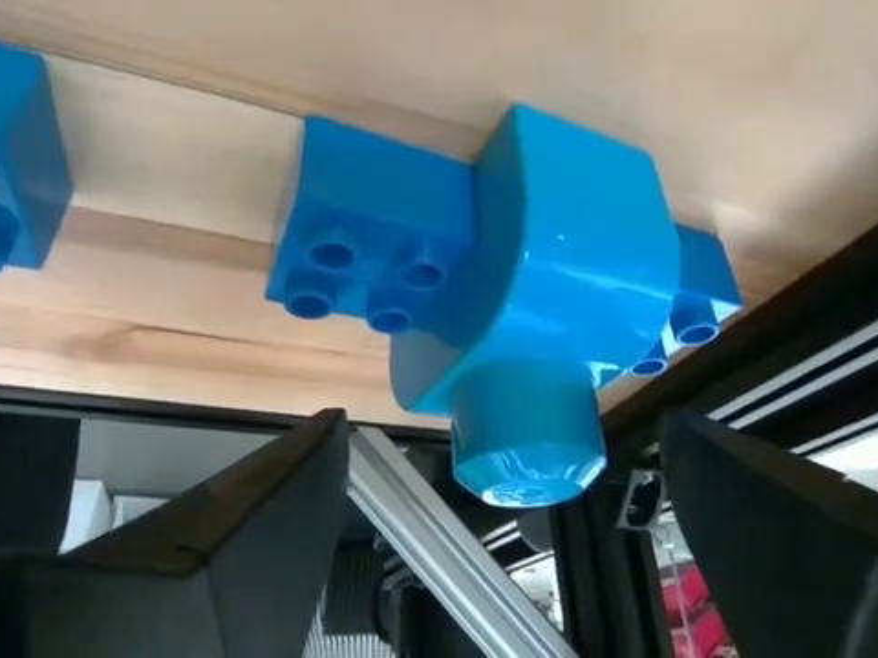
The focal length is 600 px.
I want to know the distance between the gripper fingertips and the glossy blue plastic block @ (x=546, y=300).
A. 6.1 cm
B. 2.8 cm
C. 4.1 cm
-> B
